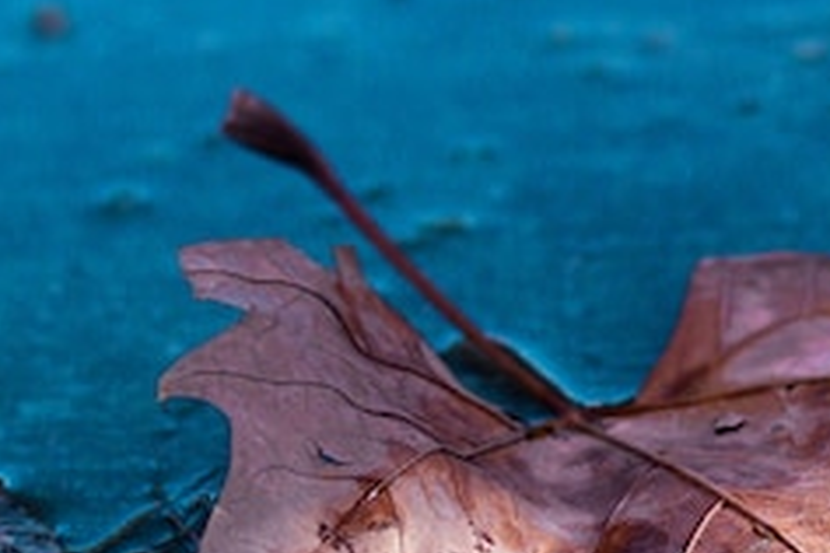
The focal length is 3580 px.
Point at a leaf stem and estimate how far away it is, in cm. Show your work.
Pixel: (316, 166)
Endpoints: (232, 96), (576, 411)
Span in pixels = sqrt((576 - 232)^2 + (411 - 96)^2) = 466 px
Actual span: about 5.4 cm
Distance = focal length * actual span / span in pixels = 3580 * 5.4 / 466 = 41.5 cm
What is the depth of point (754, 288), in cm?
48.2
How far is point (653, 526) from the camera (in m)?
0.434
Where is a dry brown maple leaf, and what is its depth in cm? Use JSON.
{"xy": [698, 484], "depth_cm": 43.8}
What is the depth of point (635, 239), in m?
0.535
